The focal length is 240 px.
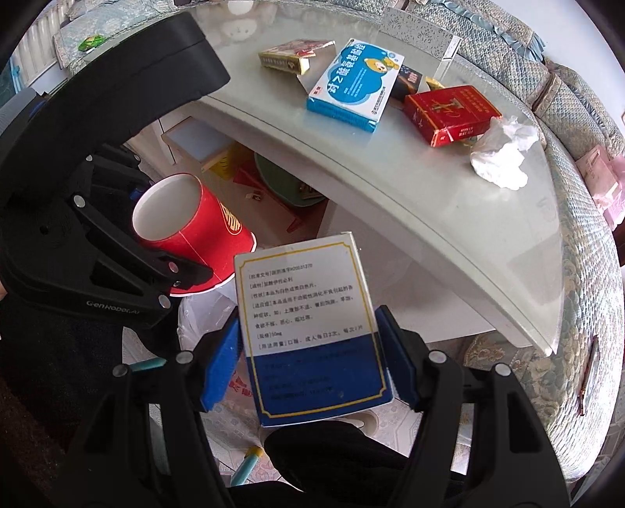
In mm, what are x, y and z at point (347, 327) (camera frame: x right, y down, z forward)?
(15, 33, 98)

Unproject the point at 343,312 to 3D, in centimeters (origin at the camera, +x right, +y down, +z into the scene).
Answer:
(1.3, 2.6, 10.1)

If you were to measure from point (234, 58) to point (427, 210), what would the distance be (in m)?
0.286

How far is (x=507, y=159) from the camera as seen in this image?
143 mm

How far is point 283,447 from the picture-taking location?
0.292 meters

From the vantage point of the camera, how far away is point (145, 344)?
1.106 ft

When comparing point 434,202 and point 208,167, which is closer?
point 434,202

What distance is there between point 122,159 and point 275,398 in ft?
0.566

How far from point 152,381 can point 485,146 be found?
26.2 cm

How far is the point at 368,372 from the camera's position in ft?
0.295

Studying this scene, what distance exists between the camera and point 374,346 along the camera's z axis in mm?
95

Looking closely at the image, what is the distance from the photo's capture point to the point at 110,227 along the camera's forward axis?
7.8cm

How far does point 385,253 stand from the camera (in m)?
0.267

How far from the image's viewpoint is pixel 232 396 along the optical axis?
0.285 meters

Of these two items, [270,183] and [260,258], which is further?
[270,183]

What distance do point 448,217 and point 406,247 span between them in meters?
0.040

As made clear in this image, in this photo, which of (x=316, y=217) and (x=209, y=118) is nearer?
(x=209, y=118)

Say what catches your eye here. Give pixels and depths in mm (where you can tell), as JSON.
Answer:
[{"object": "patterned sofa", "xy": [578, 274]}, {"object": "white glass-topped table", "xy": [449, 219]}, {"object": "yellow-edged box", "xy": [289, 59], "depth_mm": 166}, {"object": "red cigarette pack", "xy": [449, 113], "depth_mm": 163}]
